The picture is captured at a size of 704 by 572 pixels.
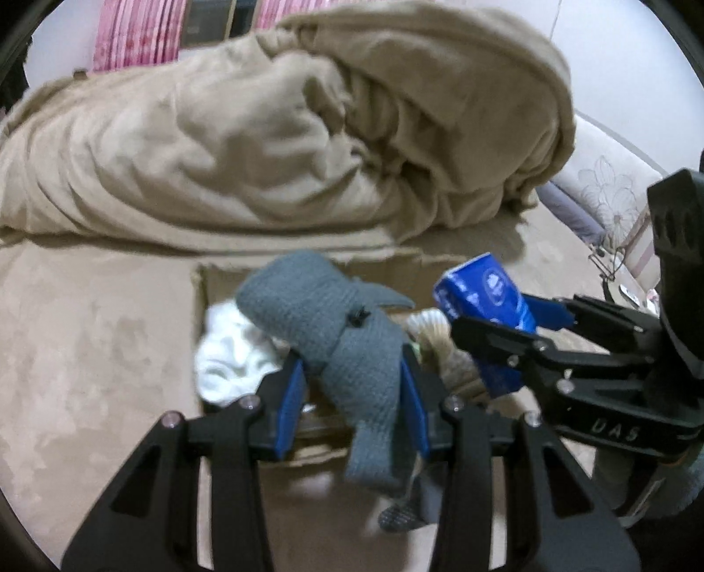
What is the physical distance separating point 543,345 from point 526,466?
0.056 metres

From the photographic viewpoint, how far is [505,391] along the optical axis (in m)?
0.122

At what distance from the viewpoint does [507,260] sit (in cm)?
42.6

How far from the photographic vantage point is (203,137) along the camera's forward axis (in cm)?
20.2

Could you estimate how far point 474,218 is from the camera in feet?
1.451

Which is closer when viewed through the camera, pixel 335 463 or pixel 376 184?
pixel 335 463

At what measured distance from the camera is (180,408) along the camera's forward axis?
14.8cm

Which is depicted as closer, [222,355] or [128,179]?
[222,355]

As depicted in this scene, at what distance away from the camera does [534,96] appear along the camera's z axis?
0.597ft

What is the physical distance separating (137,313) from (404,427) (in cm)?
23.4

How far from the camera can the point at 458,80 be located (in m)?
0.191

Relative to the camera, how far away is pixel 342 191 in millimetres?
286

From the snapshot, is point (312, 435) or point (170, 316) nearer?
point (312, 435)

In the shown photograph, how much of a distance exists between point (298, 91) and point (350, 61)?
0.092 meters

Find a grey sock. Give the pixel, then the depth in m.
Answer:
(339, 338), 0.102 m

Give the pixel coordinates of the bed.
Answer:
(95, 335)

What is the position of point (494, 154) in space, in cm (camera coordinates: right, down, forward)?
(17.0, -15.6, 26.3)

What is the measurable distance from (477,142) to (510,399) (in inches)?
10.91

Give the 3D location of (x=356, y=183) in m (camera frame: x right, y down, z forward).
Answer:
(0.005, -0.117, 0.296)
